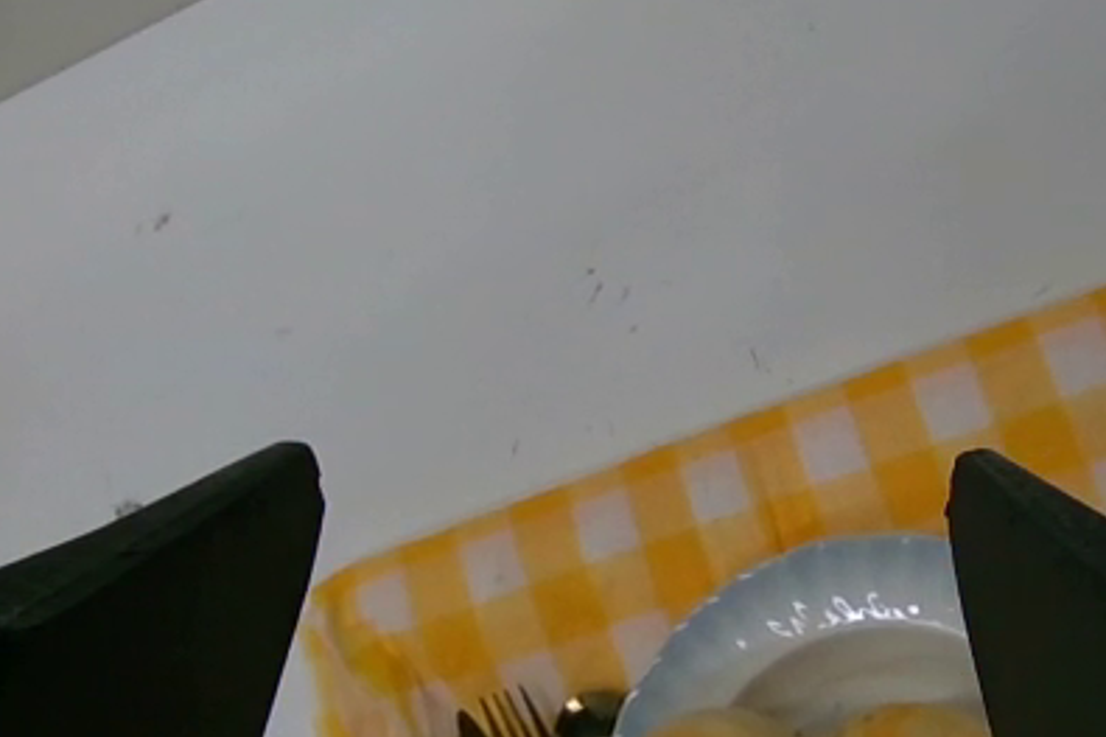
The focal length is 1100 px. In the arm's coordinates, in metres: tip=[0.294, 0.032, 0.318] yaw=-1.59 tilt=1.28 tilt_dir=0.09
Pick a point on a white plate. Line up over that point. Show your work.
White plate: at (835, 631)
Going straight down, the gripper lands at: (915, 667)
Gap right in the image ≈ -0.026 m
Gap up in the image ≈ 0.012 m
Image right, in the arm's axes = (cos(yaw), sin(yaw)) = (cos(-1.59), sin(-1.59)) = (-0.019, -1.000)
Image up, in the arm's axes = (-sin(yaw), cos(yaw)) = (1.000, -0.019)
Move = gap right * image right + gap up * image up = -0.026 * (-0.019, -1.000) + 0.012 * (1.000, -0.019) = (0.012, 0.026) m
Goal = tip + move = (0.294, 0.032) + (0.012, 0.026) = (0.306, 0.058) m
Distance to move = sqrt(0.012^2 + 0.026^2) = 0.029 m
Already lined up (within 0.02 m)? 0.029 >= 0.02, so no
